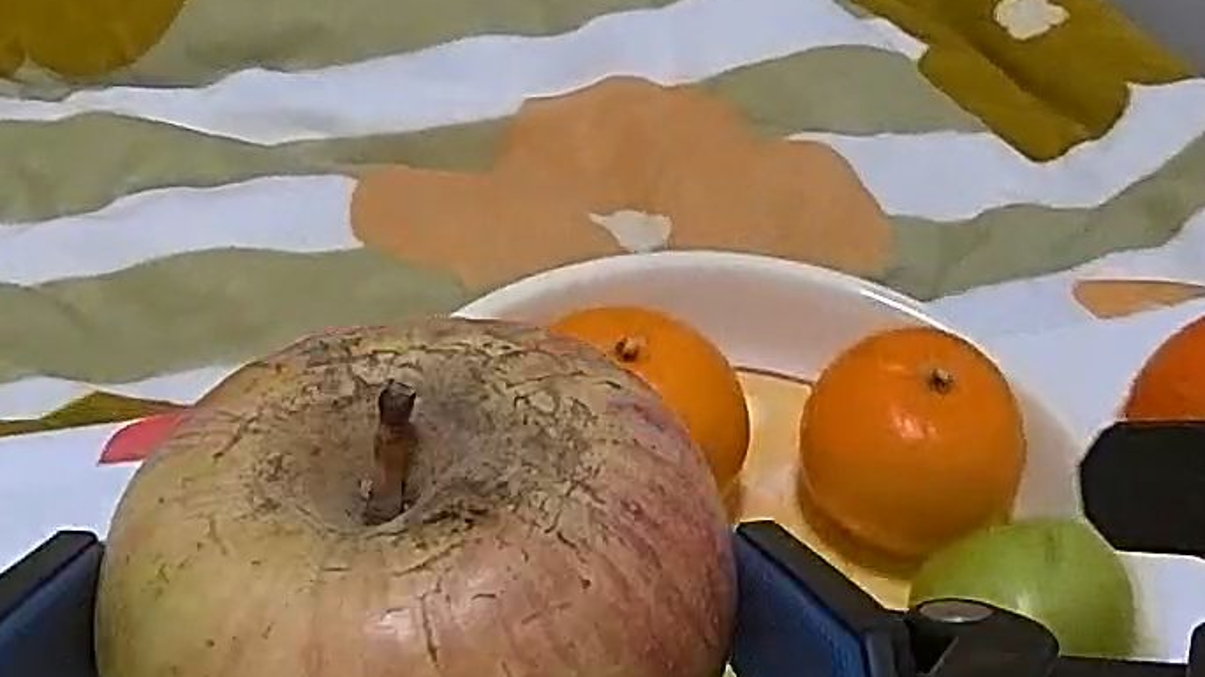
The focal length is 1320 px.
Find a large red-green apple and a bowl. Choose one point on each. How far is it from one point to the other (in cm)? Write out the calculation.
Large red-green apple: at (416, 609), depth: about 11.2 cm
Bowl: at (721, 282), depth: about 34.8 cm
Difference in the image plane: about 8.5 cm
Depth difference = 34.8 - 11.2 = 23.6 cm
Distance = sqrt(difference in the image plane^2 + depth difference^2) = sqrt(8.5^2 + 23.6^2) = 25.1 cm
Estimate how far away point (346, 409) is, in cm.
13.3
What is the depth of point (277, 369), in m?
0.14
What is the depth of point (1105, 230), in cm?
66.5
